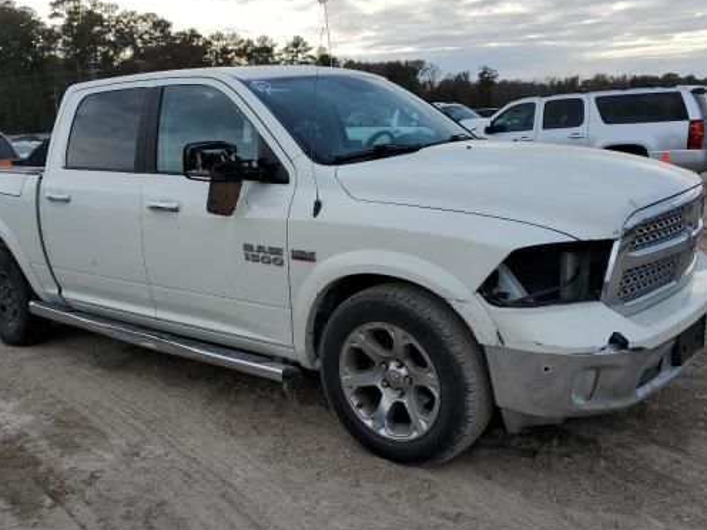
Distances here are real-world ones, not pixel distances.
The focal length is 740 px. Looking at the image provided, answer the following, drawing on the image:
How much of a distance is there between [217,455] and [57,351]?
99.5 inches

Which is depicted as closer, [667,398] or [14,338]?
[667,398]

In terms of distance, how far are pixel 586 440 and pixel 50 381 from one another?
355 centimetres

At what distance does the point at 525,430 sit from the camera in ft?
13.1

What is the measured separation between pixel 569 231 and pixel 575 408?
2.44 ft

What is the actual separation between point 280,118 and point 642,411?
2.52m

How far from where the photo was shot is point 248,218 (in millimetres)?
3901

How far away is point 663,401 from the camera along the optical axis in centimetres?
423

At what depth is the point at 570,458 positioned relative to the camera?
3.68 meters

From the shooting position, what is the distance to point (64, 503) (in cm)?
344

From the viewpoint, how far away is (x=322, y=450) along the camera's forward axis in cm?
388

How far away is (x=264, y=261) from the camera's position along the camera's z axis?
388cm

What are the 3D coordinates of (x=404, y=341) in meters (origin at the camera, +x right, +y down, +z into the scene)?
(0.23, 0.35, 3.44)

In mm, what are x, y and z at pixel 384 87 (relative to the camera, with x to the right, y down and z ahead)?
(201, -1178, 4955)

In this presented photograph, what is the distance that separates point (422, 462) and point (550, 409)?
718 mm

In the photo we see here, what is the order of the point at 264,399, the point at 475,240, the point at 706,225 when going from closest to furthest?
the point at 475,240 → the point at 264,399 → the point at 706,225

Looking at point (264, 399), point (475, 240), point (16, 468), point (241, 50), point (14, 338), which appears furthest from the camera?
point (241, 50)

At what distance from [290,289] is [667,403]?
220 centimetres

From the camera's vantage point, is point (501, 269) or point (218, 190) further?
point (218, 190)

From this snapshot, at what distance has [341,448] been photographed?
12.8 ft

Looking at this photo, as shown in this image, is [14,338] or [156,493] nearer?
[156,493]

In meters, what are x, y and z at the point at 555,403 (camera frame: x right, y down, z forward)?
(0.84, 0.58, 3.14)

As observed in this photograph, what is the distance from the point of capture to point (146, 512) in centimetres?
334
